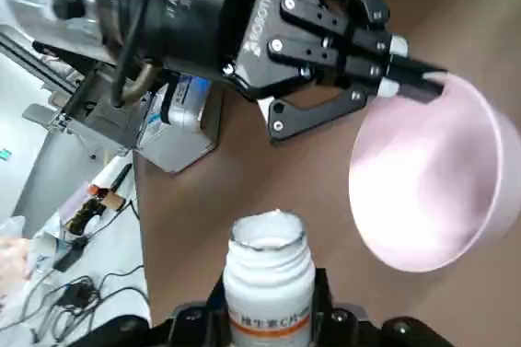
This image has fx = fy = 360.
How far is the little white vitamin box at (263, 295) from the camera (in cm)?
12.7
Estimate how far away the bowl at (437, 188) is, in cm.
21.2
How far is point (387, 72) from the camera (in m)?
0.20
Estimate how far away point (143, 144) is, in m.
0.83
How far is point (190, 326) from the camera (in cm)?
10.3
